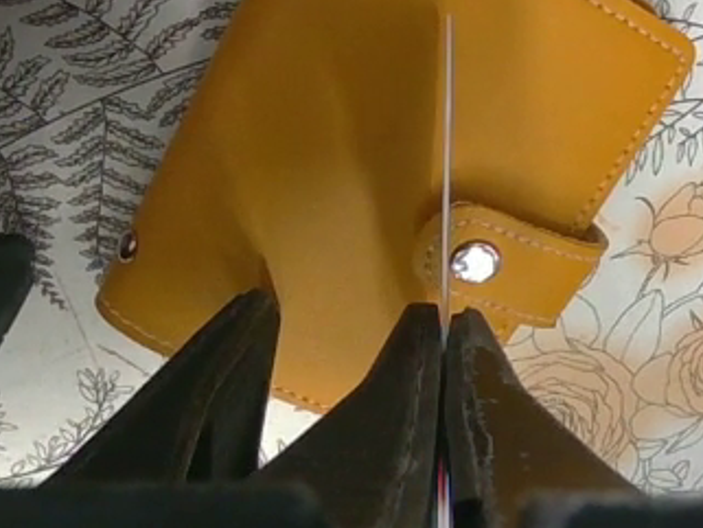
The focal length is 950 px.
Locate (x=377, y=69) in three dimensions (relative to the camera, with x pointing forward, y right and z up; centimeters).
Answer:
(16.4, 0.5, 3.4)

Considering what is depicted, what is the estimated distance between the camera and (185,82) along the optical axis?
185mm

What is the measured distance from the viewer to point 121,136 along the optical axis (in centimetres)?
18.9

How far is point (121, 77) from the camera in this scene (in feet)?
0.605

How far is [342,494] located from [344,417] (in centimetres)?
2.1

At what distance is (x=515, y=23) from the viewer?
0.529 ft

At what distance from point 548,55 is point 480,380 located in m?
0.077

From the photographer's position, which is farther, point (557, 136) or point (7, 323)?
point (7, 323)

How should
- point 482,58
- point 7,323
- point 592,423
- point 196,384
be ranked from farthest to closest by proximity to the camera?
point 592,423 → point 7,323 → point 482,58 → point 196,384

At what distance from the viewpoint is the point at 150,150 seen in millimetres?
191

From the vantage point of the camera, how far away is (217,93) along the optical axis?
172mm

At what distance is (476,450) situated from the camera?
3.52 inches

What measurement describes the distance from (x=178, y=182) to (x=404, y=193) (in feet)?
0.137

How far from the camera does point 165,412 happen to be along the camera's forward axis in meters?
0.134

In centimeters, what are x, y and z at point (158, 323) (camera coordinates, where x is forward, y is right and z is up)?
(18.8, -3.6, -1.1)

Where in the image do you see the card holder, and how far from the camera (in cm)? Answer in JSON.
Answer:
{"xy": [390, 128], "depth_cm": 16.9}

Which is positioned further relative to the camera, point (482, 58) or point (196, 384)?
point (482, 58)

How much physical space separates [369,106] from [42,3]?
6.4cm
